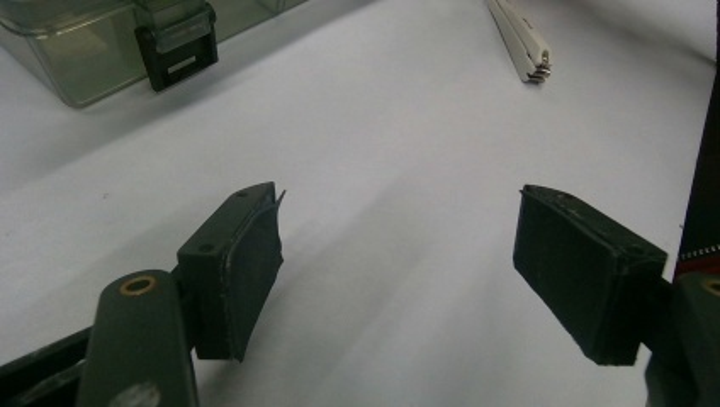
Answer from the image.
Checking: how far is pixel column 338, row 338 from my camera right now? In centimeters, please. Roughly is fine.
11 centimeters
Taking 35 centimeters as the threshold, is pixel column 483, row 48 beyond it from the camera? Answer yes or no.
no
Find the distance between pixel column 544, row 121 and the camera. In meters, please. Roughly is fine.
0.19 meters
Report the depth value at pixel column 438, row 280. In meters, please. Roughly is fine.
0.13 meters
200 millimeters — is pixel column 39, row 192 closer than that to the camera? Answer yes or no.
yes
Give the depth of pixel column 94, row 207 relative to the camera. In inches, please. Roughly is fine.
4 inches
